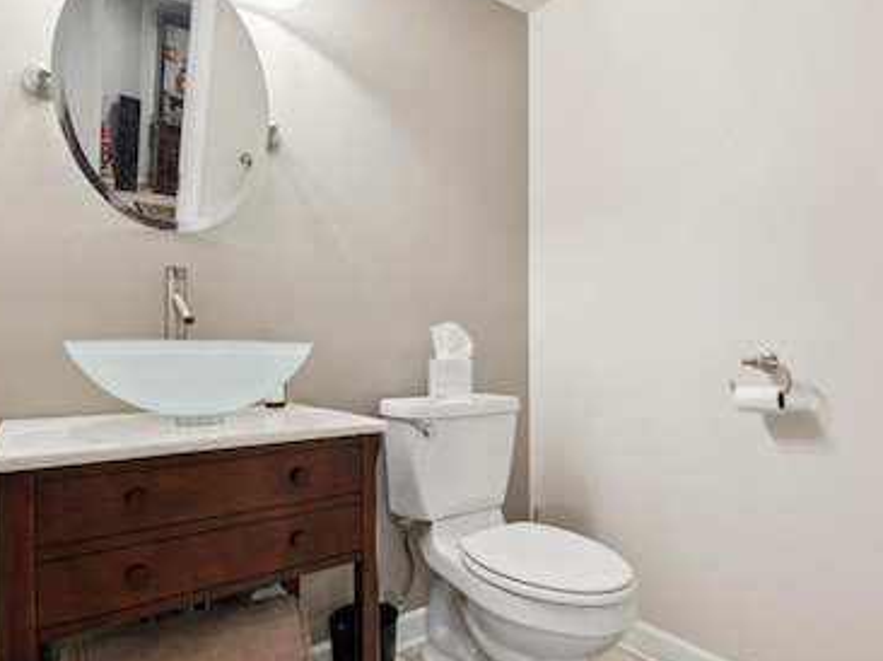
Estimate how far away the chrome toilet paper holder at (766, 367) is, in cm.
136.9
